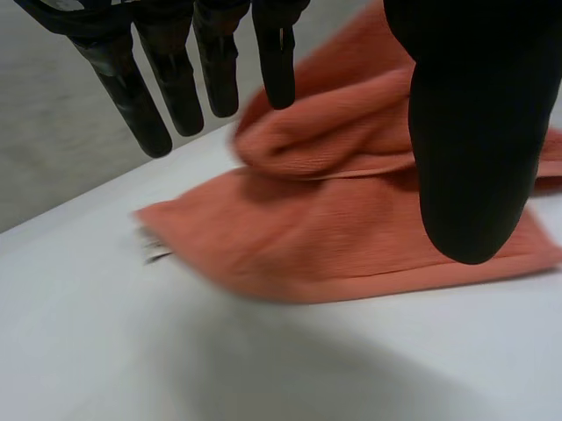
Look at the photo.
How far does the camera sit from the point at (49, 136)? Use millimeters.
609
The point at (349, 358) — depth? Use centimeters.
20.8
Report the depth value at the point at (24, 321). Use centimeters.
28.2
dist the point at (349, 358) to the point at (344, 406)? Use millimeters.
30
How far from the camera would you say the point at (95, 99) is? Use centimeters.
65.0
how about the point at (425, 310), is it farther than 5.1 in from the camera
yep
